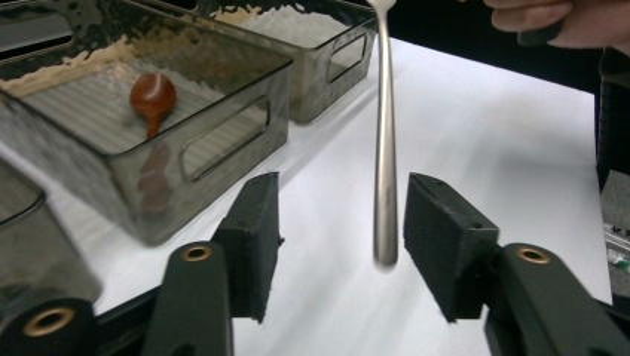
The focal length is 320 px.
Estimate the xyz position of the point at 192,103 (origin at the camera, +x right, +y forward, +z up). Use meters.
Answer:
(-0.124, 0.325, 0.076)

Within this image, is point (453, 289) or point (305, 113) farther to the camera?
point (305, 113)

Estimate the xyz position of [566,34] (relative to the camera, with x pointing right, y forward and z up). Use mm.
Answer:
(170, 216, 97)

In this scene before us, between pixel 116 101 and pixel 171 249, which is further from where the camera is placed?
pixel 116 101

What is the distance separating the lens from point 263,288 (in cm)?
7.9

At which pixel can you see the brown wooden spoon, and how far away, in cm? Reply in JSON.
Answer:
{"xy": [152, 94], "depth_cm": 29.7}

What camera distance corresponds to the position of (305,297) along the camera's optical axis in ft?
0.629

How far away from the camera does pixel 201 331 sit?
0.158ft

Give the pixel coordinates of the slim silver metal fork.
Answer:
(385, 149)

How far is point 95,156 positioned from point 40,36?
0.257 meters

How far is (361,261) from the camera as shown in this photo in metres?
0.213

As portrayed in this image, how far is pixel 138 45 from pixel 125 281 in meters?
0.270

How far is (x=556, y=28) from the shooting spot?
0.212m

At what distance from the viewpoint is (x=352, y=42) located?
1.134ft

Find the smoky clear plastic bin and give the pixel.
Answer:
(222, 140)

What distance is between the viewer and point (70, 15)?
324 mm

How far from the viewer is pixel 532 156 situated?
0.314 m

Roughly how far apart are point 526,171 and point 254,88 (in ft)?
0.839

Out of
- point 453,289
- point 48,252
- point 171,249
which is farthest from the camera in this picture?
point 171,249

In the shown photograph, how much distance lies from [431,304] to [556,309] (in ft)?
0.516
